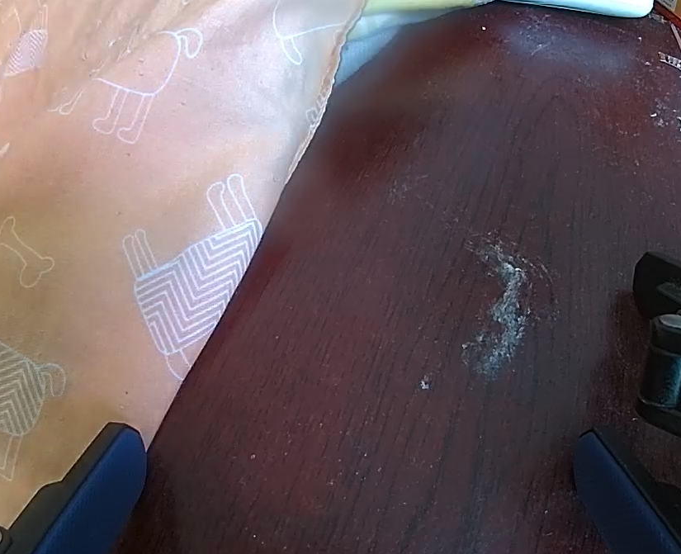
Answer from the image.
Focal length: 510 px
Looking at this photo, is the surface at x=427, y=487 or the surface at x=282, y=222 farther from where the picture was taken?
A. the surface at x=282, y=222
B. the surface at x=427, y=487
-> A
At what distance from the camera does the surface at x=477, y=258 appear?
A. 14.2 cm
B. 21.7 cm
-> A
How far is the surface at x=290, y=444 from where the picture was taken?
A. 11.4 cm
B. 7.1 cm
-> A
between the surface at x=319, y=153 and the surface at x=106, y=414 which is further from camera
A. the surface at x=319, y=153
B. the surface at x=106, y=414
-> A
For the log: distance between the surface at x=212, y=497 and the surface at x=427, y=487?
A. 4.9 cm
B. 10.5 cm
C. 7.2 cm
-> A
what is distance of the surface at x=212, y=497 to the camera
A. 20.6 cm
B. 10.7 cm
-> B
